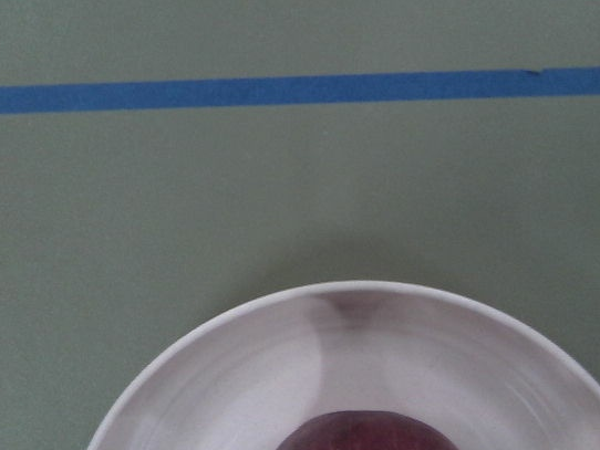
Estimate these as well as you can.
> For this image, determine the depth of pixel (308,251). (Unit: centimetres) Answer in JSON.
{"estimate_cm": 19.2}
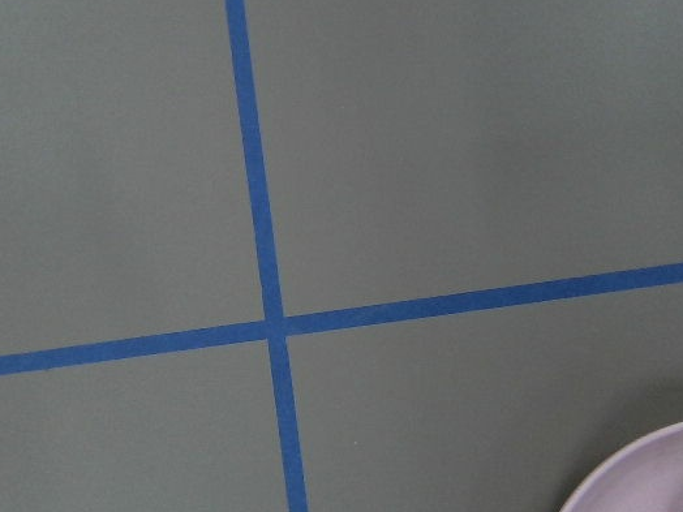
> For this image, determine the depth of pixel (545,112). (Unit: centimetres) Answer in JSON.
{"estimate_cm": 32.0}
